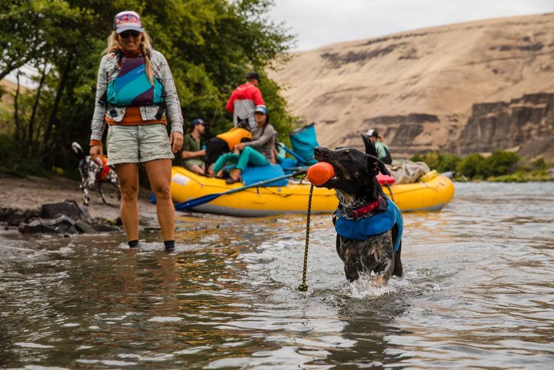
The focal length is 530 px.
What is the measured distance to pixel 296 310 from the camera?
3.83 meters

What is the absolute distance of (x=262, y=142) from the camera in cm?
1180

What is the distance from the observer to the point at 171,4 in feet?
45.2

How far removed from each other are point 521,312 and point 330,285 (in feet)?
5.17

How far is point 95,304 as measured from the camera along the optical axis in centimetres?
387

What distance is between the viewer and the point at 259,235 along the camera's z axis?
8266mm

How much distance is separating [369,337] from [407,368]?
0.52 m

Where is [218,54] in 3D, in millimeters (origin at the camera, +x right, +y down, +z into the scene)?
(-1991, -4463, 18250)

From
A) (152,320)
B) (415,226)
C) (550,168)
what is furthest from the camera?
(550,168)

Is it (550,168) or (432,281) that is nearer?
(432,281)

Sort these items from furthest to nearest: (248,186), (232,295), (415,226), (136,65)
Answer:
(248,186)
(415,226)
(136,65)
(232,295)

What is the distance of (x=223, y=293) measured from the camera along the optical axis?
14.2ft

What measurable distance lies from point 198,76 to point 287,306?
11.9 meters

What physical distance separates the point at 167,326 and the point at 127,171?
9.87 ft

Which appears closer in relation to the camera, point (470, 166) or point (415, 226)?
point (415, 226)

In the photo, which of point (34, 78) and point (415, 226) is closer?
point (415, 226)

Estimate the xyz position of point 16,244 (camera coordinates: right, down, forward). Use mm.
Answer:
(-3271, 747, 6695)

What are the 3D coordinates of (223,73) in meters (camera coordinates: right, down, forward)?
(-1.84, -3.85, 18.42)

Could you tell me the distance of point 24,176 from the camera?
1314cm

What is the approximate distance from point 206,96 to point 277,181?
4.29m

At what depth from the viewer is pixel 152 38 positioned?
1359 centimetres

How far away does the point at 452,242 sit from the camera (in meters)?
7.59

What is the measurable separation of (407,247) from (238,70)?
503 inches
